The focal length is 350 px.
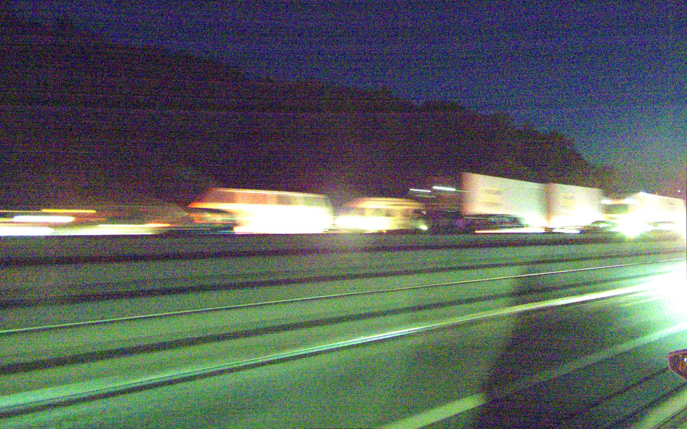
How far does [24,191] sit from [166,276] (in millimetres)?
72363

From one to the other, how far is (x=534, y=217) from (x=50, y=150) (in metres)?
80.6

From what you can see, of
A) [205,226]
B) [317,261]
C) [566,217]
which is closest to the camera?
[317,261]

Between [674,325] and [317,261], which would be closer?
[317,261]

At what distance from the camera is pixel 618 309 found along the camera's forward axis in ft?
17.4

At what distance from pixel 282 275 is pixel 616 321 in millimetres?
4808

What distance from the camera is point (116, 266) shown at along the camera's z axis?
6.28ft

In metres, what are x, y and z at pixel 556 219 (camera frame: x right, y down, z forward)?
(15.19, 0.17, 25.41)

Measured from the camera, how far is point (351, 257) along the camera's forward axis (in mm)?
2697

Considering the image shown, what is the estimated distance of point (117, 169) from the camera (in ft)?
225

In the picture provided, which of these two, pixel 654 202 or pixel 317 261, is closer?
pixel 317 261

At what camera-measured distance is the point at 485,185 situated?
21.0 m

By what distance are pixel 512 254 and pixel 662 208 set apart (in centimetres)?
4738

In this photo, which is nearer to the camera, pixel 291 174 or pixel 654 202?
pixel 654 202

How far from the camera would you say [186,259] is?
2223mm

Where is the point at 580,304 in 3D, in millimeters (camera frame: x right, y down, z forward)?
(3643, 1302, 5468)

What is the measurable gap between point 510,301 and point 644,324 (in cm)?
262

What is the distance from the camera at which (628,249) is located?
5.09 m

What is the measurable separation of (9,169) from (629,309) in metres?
77.9

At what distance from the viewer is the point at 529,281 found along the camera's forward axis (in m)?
3.86

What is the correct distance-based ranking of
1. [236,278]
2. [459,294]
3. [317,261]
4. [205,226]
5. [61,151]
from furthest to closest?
[61,151] > [205,226] > [459,294] > [317,261] > [236,278]

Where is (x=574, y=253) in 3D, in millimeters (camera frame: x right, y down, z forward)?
(2784, 430, 4298)

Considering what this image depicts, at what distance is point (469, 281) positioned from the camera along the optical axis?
11.3ft
